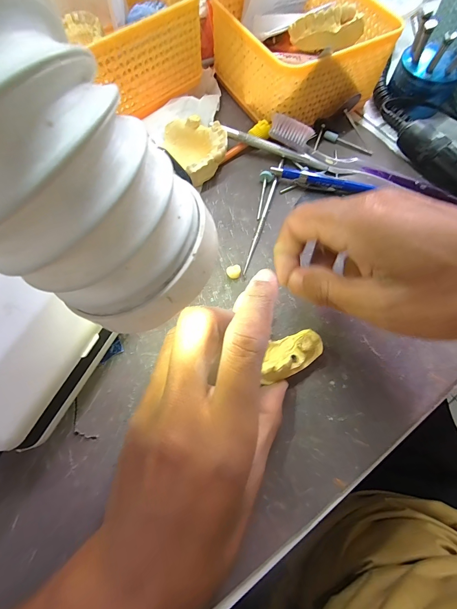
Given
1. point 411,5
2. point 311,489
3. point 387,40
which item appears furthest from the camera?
point 411,5

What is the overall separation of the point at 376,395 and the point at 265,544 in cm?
11.5

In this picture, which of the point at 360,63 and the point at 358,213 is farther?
the point at 360,63

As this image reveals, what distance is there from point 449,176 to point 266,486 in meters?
0.287

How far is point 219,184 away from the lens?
0.258 meters

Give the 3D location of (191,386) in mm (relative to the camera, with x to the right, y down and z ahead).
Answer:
(-15, 34, 117)

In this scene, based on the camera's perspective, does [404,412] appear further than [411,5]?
No

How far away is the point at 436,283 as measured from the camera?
120mm

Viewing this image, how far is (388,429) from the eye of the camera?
0.620ft

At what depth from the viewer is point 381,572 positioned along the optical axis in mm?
285

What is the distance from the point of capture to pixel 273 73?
0.231 metres

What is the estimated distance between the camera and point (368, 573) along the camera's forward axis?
0.292 metres

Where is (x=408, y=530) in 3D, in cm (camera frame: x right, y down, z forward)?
(21.5, 27.1, 34.0)

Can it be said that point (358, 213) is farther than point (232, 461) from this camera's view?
Yes

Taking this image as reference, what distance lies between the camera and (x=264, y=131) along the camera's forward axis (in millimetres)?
262

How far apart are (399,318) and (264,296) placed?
0.212ft

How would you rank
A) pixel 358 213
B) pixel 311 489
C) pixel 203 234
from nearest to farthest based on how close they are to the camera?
1. pixel 203 234
2. pixel 358 213
3. pixel 311 489

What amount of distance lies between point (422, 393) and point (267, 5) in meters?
0.379

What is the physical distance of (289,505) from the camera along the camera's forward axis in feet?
0.568

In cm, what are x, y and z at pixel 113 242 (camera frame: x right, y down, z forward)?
(-2.9, -1.6, 7.2)

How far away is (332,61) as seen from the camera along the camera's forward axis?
0.230 meters

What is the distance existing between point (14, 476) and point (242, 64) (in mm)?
366

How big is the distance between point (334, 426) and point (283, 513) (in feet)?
0.200
